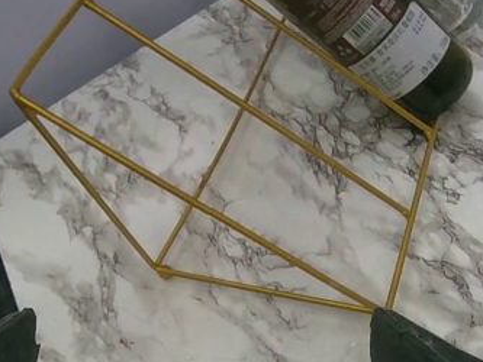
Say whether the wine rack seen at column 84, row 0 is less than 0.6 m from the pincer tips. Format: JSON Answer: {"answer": true}
